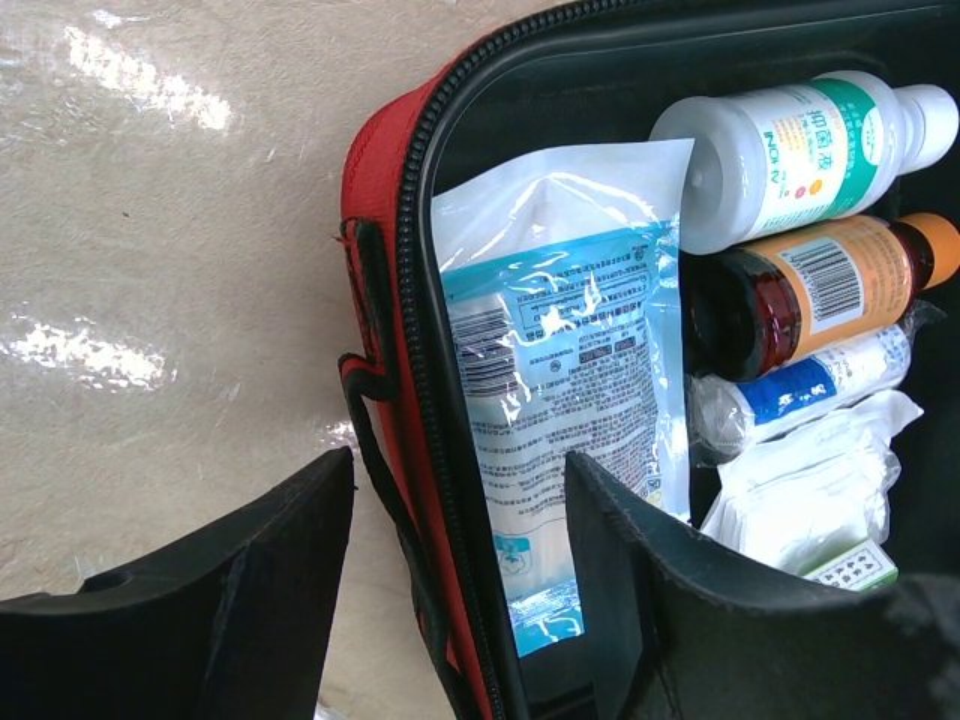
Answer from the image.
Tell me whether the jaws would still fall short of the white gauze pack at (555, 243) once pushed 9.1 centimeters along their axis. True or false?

False

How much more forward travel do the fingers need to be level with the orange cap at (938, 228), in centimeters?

9.2

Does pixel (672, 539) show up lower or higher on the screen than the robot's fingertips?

Lower

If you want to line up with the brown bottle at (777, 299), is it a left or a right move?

right

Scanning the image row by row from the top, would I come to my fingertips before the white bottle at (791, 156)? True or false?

False

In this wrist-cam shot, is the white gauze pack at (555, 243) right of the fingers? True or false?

True

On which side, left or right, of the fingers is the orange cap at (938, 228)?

right

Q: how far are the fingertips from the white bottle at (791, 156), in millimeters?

125

